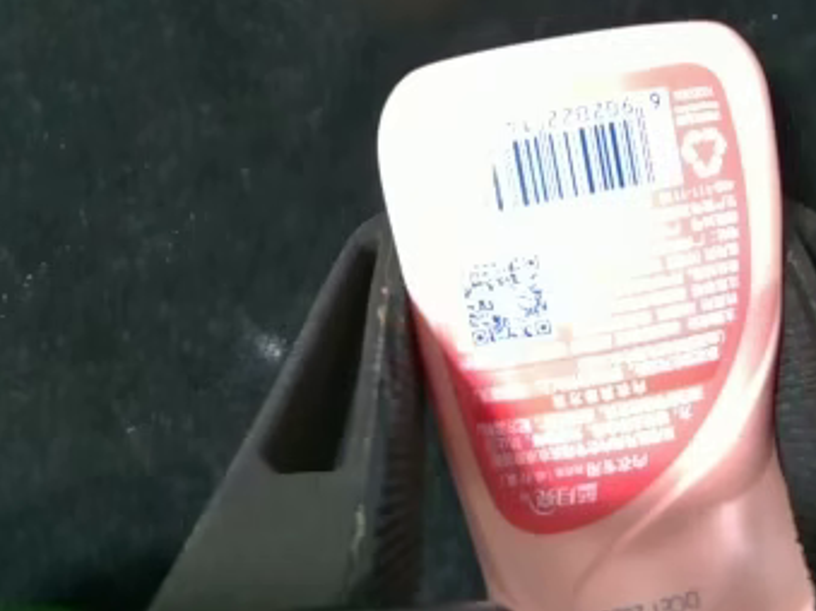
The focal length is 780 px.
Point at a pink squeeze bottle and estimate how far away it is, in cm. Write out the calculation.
Position in the image: (578, 174)
Endpoints: (428, 377), (775, 338)
Apparent size = √((775 − 428)² + (377 − 338)²) = 349 px
Physical size ≈ 4.5 cm
Depth = focal length × physical size ÷ apparent size = 780 × 4.5 ÷ 349 = 10.1 cm
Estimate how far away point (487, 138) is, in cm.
9.6
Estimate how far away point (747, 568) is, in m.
0.10
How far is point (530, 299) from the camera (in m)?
0.10
